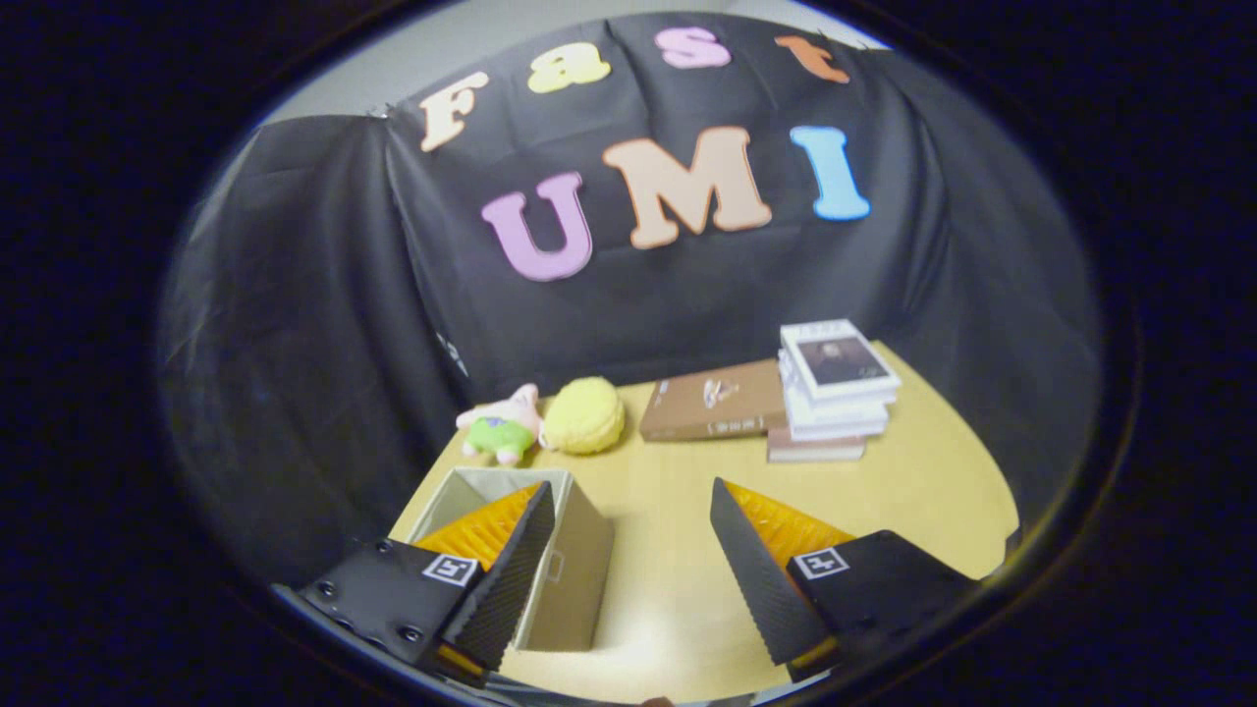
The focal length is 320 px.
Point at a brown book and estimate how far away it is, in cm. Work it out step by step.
Pixel: (727, 401)
Edges: (642, 418), (782, 393)
Size in the image = sqrt((782 - 642)^2 + (418 - 393)^2) = 142 px
Actual size: about 27.2 cm
Distance = focal length * actual size / size in the image = 320 * 27.2 / 142 = 61.3 cm
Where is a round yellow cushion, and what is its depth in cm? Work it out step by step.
Pixel: (582, 428)
Edges: (545, 415), (625, 415)
Size in the image = 625 - 545 = 80 px
Actual size: about 15.6 cm
Distance = focal length * actual size / size in the image = 320 * 15.6 / 80 = 62.4 cm
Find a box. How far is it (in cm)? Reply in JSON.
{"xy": [556, 602], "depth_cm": 22.4}
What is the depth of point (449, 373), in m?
1.028
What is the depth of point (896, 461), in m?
0.387
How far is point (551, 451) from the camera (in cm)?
65.1
